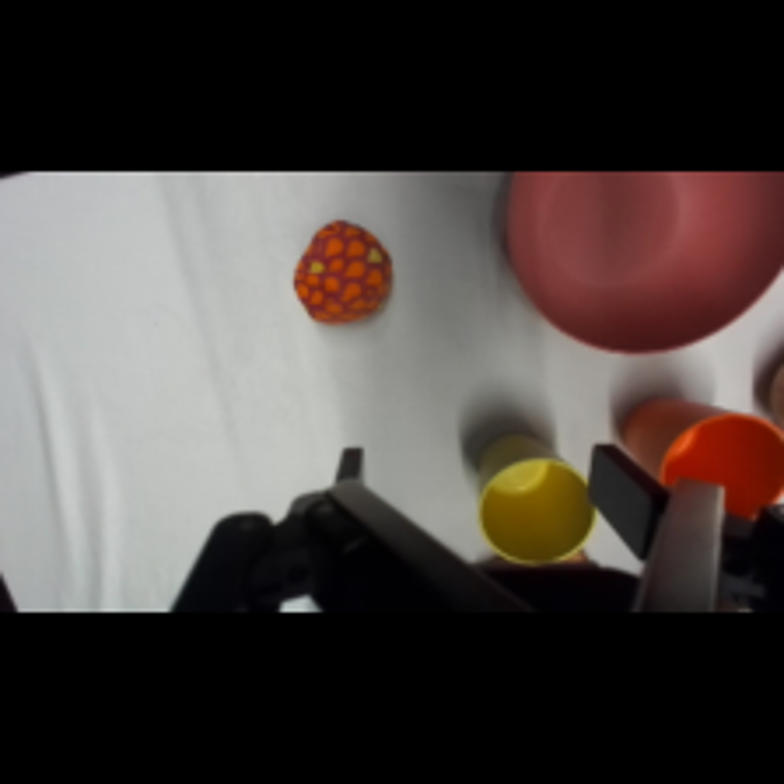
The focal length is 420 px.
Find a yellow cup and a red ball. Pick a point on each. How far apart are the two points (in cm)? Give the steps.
Yellow cup: at (537, 502), depth ~ 34.3 cm
Red ball: at (341, 271), depth ~ 28.6 cm
Difference in the image plane ~ 22.8 cm
Depth difference = 34.3 - 28.6 = 5.7 cm
Straight-line distance = sqrt(difference in the image plane**2 + depth difference**2) = sqrt(22.8**2 + 5.7**2) = 23.5 cm
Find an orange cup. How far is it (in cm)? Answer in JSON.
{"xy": [726, 460], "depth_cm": 31.3}
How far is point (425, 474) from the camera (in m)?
0.369
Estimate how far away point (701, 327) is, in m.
0.273
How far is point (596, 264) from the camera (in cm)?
31.8
